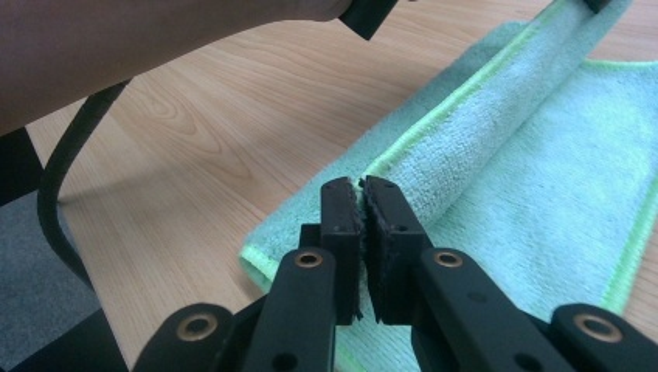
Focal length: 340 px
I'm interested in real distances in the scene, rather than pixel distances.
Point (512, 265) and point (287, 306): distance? Roughly 0.111 metres in a straight line.
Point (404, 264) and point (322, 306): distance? Roughly 0.025 metres in a straight line.
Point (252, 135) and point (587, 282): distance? Roughly 0.203 metres in a straight line.
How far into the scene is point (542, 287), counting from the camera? Point (542, 287) sits about 0.120 metres away.
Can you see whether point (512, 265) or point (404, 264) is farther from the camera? It's point (512, 265).
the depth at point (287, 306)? Maybe 0.058 metres.
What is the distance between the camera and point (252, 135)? About 0.241 metres from the camera.
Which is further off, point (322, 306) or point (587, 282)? Point (587, 282).
